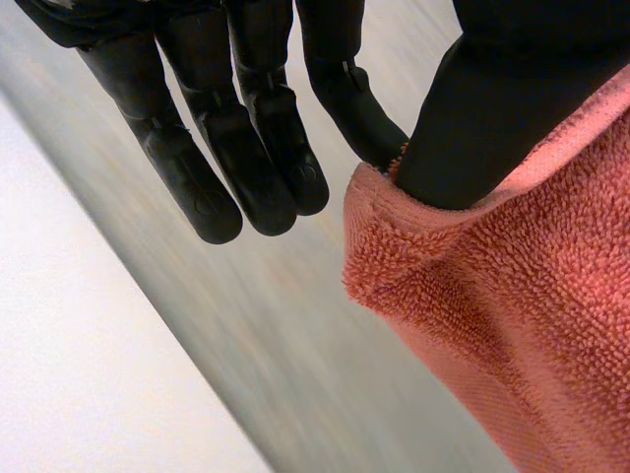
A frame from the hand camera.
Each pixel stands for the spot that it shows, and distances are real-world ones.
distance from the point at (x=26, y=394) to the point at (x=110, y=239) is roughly 22.8 cm
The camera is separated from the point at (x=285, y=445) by 51.3 cm.
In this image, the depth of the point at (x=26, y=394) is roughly 50.5 cm.
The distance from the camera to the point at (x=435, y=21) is 55.9 cm.
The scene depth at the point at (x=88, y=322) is 53.8 cm.
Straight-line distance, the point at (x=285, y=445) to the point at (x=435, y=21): 63.3 cm.
